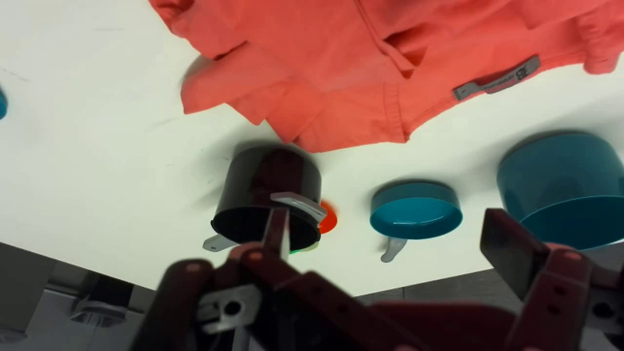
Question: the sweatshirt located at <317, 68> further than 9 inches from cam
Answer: Yes.

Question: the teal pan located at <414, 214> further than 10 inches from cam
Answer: Yes.

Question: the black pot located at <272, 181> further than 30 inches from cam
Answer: No.

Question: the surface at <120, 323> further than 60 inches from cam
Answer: Yes.

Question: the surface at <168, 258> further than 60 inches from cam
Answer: No.

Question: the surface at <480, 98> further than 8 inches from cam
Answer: Yes.

